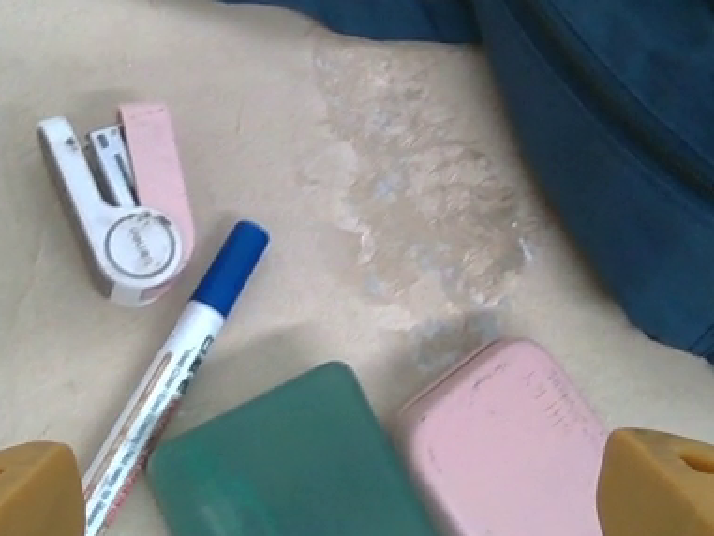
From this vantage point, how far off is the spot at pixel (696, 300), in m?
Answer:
Looking through the camera, the spot at pixel (696, 300) is about 0.263 meters away.
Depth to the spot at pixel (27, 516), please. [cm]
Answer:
The distance from the camera to the spot at pixel (27, 516) is 8.1 centimeters.
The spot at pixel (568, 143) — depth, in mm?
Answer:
Seen from the camera, the spot at pixel (568, 143) lies at a depth of 266 millimeters.
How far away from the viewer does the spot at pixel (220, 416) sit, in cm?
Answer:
Relative to the camera, the spot at pixel (220, 416) sits at a depth of 21.9 centimeters.
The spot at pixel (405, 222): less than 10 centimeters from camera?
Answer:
no
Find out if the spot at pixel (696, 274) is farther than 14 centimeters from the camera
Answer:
yes
